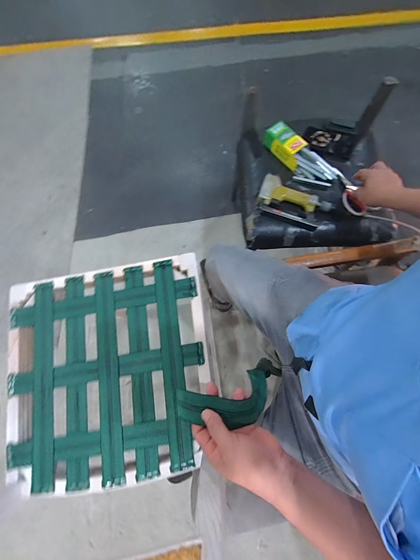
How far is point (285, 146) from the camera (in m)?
0.719
